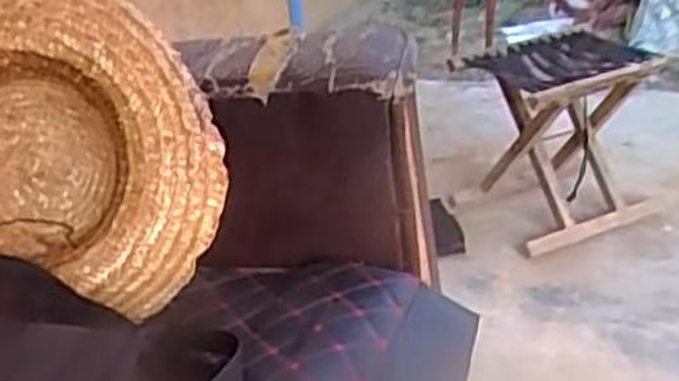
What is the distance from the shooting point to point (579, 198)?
1.67m

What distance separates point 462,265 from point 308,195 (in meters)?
0.69

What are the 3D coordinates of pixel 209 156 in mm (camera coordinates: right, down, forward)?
(-118, -31, 849)

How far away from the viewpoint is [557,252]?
1.59m

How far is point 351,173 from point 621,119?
1.22 metres

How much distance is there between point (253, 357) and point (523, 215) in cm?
98.5

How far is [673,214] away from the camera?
5.365ft

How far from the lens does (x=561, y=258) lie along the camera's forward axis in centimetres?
158.2

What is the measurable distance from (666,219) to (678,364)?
1.260 ft

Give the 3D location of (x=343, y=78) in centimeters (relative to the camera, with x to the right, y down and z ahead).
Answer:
(0.4, -10.7, 88.8)

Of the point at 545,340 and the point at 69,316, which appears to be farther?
the point at 545,340

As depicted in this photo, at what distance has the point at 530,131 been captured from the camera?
1.59 meters

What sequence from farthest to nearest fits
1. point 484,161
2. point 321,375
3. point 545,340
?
point 484,161
point 545,340
point 321,375

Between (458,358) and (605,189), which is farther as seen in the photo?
(605,189)

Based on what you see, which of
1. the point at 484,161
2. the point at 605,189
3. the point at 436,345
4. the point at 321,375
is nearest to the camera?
the point at 321,375

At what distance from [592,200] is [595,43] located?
0.28 m

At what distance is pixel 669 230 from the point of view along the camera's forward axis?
161.4 cm

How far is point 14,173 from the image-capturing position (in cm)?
96.7

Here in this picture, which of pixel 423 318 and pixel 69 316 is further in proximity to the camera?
pixel 423 318

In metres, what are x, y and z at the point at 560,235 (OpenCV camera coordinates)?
(0.382, 0.078, 1.609)

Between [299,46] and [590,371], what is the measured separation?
2.195ft

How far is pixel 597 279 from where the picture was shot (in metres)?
1.51

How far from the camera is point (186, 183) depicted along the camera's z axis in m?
0.85
